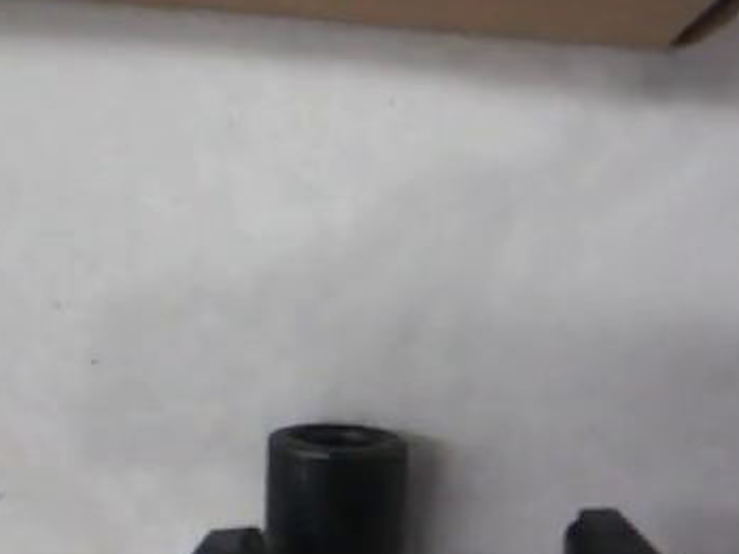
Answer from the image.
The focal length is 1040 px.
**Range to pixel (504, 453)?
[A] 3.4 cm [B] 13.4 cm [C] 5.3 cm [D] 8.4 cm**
[B]

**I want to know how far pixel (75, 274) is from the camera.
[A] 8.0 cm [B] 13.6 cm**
[B]

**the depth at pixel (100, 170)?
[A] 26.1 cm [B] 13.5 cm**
[B]

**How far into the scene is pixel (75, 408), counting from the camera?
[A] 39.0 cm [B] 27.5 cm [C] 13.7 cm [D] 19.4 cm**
[C]

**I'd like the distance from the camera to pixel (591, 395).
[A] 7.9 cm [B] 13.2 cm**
[B]

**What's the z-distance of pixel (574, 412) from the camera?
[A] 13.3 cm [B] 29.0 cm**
[A]

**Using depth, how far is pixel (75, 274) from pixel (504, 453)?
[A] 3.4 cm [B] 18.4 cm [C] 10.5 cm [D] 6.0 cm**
[D]

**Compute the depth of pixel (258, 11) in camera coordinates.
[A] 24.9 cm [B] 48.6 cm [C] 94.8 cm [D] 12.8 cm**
[D]

